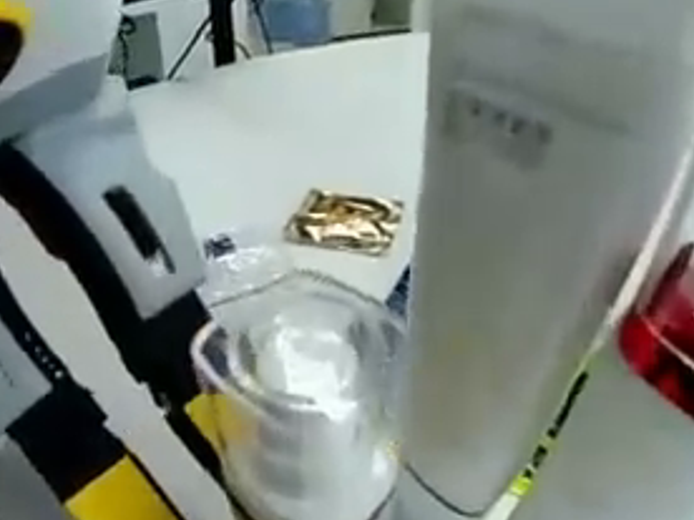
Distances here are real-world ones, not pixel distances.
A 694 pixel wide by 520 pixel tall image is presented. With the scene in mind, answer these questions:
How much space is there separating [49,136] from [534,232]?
111 millimetres

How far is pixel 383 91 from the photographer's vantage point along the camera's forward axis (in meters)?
0.532

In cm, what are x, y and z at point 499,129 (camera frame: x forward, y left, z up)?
(9.2, -2.7, 2.4)

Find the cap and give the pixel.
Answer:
(302, 410)

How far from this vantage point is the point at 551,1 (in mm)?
76

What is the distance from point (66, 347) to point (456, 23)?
23.2 cm

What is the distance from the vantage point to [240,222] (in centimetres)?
32.4

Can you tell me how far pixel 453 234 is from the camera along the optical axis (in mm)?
108

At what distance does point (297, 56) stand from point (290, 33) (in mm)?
3038

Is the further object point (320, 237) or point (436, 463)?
point (320, 237)

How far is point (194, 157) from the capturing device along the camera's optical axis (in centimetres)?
40.5

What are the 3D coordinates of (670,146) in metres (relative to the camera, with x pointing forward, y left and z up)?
(0.071, -0.050, 0.020)

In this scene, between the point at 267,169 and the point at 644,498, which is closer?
the point at 644,498

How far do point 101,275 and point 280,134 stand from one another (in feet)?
1.098

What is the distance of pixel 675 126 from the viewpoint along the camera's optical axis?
0.069m

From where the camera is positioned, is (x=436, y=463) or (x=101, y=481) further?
(x=436, y=463)

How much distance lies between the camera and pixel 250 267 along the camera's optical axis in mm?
286

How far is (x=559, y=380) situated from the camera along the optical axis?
102 millimetres
